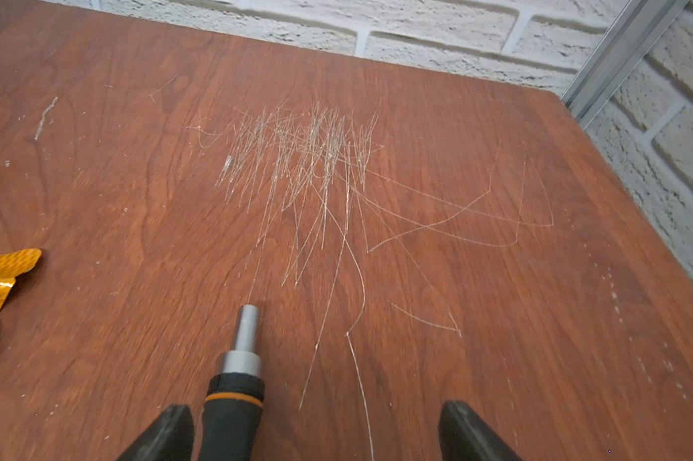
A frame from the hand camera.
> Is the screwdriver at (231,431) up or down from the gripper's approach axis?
down
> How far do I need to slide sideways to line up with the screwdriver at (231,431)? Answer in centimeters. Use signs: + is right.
-3.3
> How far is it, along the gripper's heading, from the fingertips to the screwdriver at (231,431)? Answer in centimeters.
1.5
